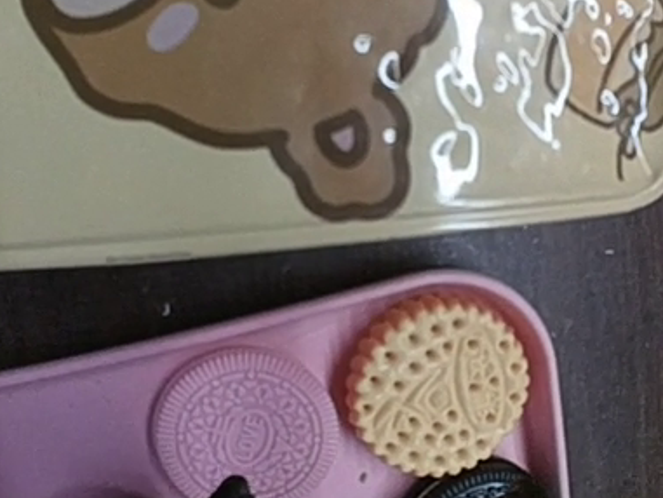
Seen from the camera, pixel [609, 376] lies at a depth of 17 centimetres.
Seen from the camera, pixel [653, 166] lies at a depth of 9 centimetres.
Seen from the camera, pixel [529, 437] lies at a depth of 16 centimetres.
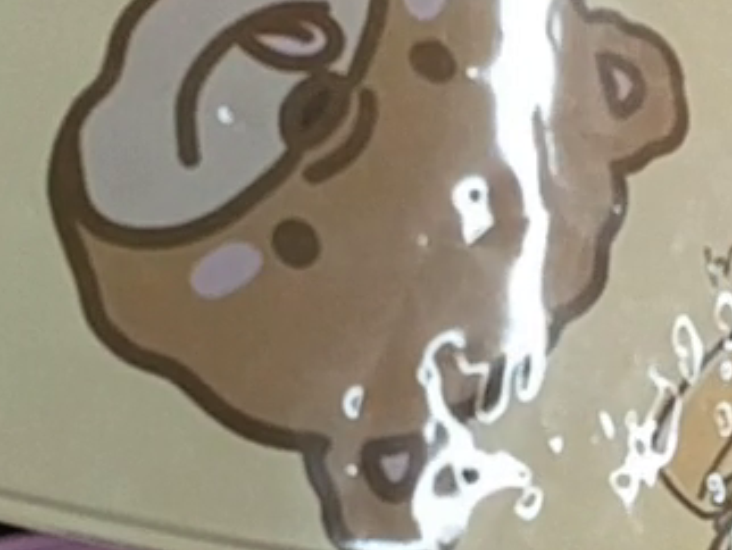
Seen from the camera, pixel [269, 517] lies at a depth of 8 centimetres.
Seen from the camera, pixel [185, 294] lies at a depth of 9 centimetres.
Seen from the camera, pixel [35, 117] lies at a depth of 8 centimetres.
